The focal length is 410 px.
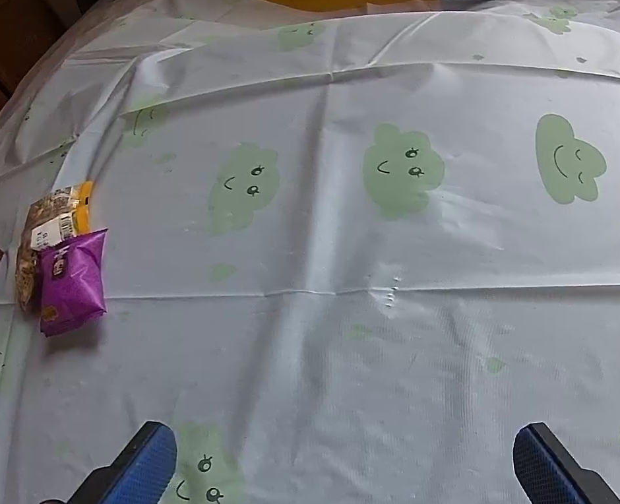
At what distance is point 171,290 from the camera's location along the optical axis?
21.2 cm

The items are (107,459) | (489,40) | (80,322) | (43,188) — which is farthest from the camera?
(43,188)

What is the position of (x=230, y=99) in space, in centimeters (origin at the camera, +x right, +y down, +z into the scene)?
(-6.0, -11.5, 28.4)

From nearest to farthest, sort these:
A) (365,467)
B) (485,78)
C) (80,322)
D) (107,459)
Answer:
(365,467), (107,459), (80,322), (485,78)

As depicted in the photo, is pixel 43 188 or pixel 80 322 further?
pixel 43 188

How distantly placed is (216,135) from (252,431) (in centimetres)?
19.4

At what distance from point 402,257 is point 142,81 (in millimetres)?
300

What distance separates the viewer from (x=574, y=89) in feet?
0.704

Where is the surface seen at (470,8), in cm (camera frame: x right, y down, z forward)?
(27.7, -45.8, 60.5)

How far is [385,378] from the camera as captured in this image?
16.0cm

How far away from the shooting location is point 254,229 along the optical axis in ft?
0.715

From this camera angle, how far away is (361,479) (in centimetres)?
14.1

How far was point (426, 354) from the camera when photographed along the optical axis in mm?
161

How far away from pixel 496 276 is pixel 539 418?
0.067 meters

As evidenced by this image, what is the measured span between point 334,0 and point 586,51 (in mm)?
620

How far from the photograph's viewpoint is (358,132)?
0.235 meters

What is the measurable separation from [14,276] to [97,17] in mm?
669

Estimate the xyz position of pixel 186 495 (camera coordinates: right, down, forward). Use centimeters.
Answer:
(-5.8, 10.7, 15.3)

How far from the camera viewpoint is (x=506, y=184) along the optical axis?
0.633ft

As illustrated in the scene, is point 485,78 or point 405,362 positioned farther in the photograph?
point 485,78

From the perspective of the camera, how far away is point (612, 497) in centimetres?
5.7

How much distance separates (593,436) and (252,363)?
0.154 metres

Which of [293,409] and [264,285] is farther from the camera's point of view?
[264,285]
